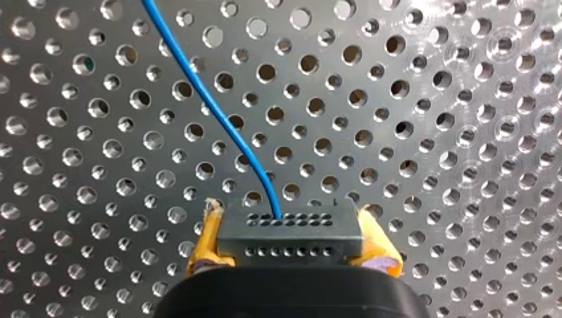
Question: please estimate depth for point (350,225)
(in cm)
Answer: 12.4 cm

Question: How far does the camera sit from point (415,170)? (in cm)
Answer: 20.4 cm

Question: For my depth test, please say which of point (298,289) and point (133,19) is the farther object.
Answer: Point (133,19)

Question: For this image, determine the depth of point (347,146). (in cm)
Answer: 19.8 cm

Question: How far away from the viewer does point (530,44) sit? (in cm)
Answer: 18.6 cm

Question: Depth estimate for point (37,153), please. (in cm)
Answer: 19.3 cm

